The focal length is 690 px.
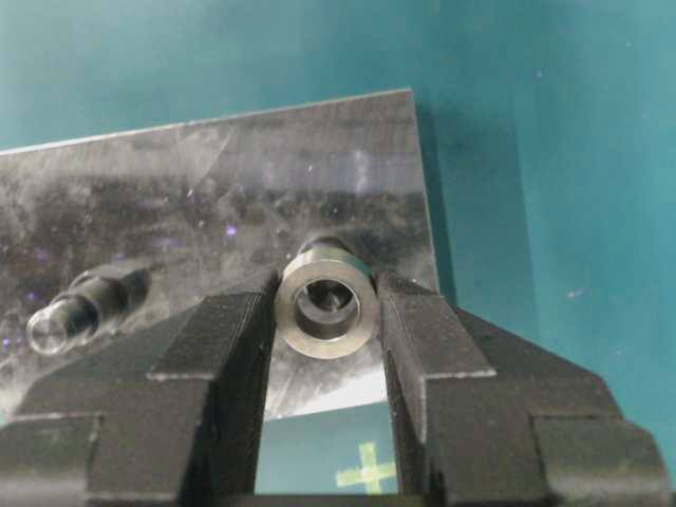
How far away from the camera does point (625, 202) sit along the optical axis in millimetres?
243

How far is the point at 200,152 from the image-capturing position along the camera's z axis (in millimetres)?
212

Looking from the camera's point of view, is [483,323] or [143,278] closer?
[483,323]

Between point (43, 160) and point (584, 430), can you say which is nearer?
point (584, 430)

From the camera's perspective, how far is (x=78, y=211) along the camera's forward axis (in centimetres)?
21.3

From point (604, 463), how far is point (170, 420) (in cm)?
5.0

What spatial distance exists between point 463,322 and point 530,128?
5.73 inches

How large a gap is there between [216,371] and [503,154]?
0.170 meters

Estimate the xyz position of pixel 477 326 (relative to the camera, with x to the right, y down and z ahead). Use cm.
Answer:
(2.3, 1.0, 11.1)

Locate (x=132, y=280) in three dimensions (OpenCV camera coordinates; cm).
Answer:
(-6.2, 0.5, 21.1)

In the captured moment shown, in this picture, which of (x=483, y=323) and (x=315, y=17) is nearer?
(x=483, y=323)

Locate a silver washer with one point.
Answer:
(324, 306)

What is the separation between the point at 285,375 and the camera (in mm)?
222

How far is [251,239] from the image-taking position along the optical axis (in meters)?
0.216

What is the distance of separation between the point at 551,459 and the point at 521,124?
179mm

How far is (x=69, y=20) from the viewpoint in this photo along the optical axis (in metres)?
0.226

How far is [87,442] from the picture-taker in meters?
0.079

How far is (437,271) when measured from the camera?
244 millimetres
